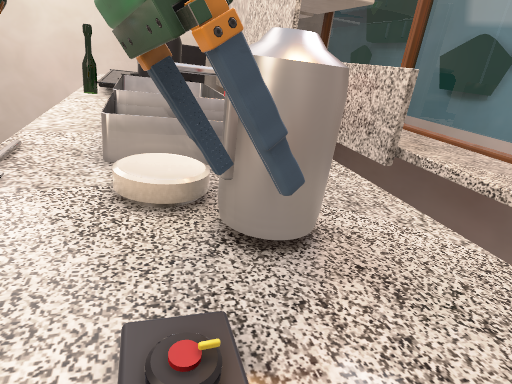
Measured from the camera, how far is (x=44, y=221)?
1.707 ft

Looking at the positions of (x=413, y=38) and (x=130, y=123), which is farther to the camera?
(x=413, y=38)

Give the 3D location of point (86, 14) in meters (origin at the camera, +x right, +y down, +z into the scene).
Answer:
(-1.460, -1.529, 2.861)

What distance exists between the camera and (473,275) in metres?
0.531

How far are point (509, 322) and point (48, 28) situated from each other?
11.597 ft

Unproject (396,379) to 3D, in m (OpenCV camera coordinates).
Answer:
(0.139, 0.185, 0.328)

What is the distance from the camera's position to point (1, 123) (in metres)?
2.979

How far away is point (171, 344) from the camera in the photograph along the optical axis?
0.893 ft

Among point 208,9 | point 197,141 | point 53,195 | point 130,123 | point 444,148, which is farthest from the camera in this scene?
point 444,148

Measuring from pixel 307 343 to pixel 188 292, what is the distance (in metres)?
0.153

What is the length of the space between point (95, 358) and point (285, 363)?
180 mm

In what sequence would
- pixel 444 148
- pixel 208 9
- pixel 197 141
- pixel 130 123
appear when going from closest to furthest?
pixel 208 9 → pixel 197 141 → pixel 130 123 → pixel 444 148

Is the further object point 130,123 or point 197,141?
point 130,123

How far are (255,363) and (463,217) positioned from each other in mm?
1512

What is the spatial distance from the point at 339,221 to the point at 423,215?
0.745 ft

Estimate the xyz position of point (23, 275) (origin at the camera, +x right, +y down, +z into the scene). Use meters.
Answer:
(-0.280, 0.101, 0.400)

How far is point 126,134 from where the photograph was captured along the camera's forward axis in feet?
2.594

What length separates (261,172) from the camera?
472 millimetres

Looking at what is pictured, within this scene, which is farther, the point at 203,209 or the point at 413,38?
the point at 413,38

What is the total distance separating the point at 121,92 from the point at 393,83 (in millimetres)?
876

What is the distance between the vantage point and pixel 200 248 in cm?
50.4

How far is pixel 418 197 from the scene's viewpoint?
1.751 meters

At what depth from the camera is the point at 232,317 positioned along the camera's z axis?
378mm
